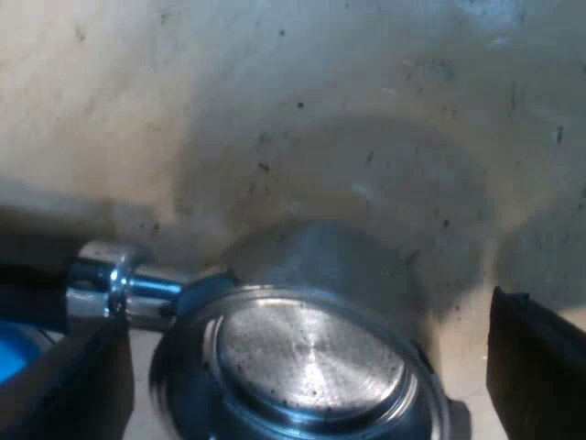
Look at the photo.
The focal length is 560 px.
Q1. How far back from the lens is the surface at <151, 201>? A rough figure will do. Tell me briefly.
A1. The surface at <151, 201> sits about 15 centimetres away.

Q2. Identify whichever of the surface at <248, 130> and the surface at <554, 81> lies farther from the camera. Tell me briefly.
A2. Farther: the surface at <248, 130>

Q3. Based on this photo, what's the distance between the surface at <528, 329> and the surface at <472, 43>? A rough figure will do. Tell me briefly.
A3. Approximately 5 centimetres.

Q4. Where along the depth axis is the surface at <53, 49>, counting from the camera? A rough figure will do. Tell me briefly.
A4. Roughly 13 centimetres.

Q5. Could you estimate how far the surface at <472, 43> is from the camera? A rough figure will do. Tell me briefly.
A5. Looks like 11 centimetres.

